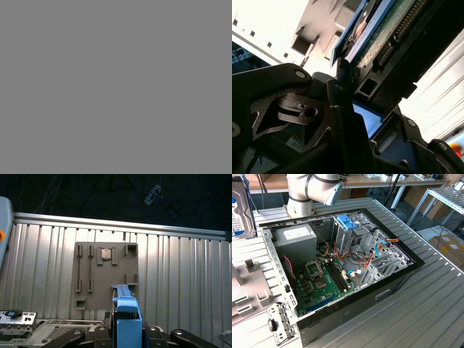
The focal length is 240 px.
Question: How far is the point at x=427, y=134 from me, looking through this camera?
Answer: 22.3 in.

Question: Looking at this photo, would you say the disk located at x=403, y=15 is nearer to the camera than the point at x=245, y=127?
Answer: No.

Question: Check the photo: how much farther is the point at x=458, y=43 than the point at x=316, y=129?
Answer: 13.0 in.

